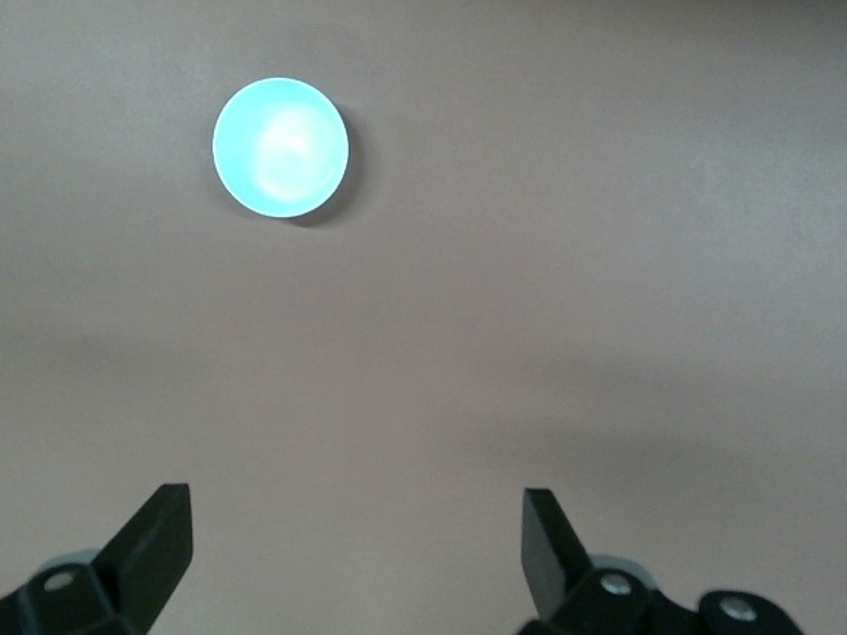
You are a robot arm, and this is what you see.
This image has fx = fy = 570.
<question>Give me the width of the blue bowl, please. I need it in millimeters. Tell me briefly.</question>
<answer>Somewhere near 119mm.</answer>
<question>depth from camera for the blue bowl
I need it in millimeters. Tell me briefly.</question>
<answer>Around 531mm.</answer>
